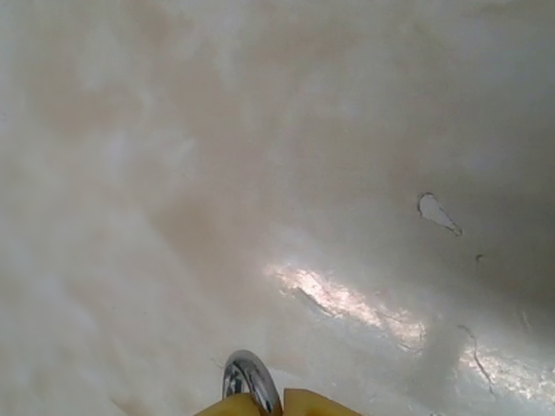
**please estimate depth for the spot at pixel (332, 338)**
14.4 centimeters

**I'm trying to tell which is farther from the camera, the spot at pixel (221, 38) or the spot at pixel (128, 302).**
the spot at pixel (128, 302)

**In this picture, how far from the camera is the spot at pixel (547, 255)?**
11.3 centimeters

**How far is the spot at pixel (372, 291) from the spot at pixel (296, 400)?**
5.5 centimeters

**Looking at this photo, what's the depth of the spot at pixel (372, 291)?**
13.6 centimeters

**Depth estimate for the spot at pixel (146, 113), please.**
17.1 centimeters

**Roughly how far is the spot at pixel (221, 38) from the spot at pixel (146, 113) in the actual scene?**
3.7 centimeters

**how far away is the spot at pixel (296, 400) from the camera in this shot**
8.6 centimeters

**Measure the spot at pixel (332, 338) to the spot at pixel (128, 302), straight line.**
8.1 centimeters

